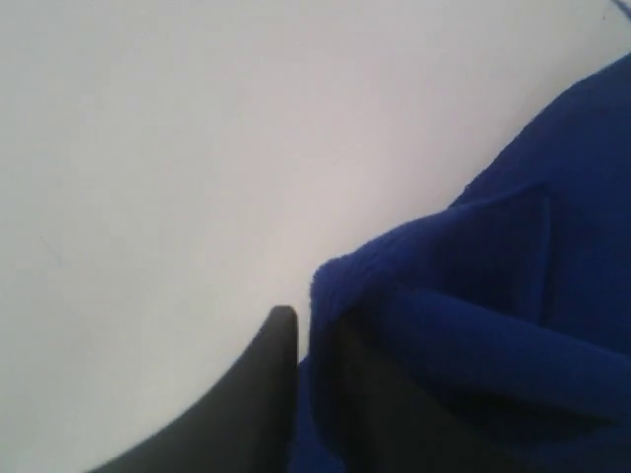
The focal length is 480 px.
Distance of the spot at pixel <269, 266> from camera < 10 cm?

no

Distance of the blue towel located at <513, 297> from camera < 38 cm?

yes

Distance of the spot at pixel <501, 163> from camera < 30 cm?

yes

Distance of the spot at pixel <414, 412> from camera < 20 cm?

yes

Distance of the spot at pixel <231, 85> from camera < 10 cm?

no

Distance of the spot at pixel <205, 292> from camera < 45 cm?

yes

